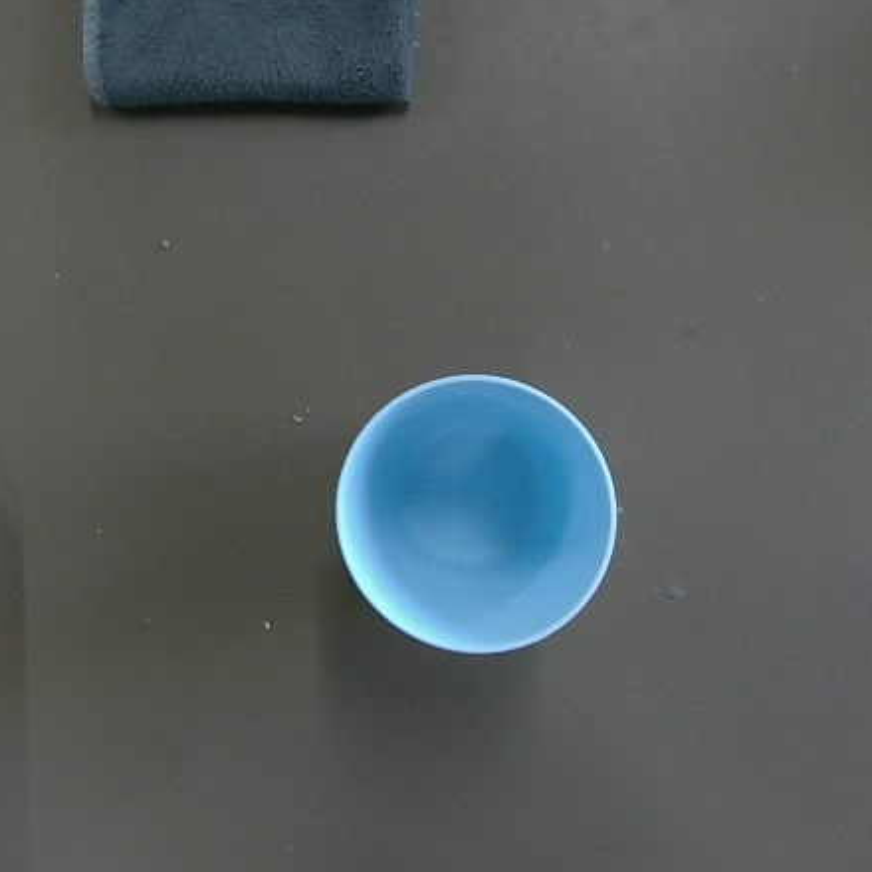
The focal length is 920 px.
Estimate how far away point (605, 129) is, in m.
0.337
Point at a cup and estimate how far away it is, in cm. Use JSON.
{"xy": [476, 490], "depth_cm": 33.4}
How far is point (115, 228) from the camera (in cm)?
35.2
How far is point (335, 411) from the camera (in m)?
0.342
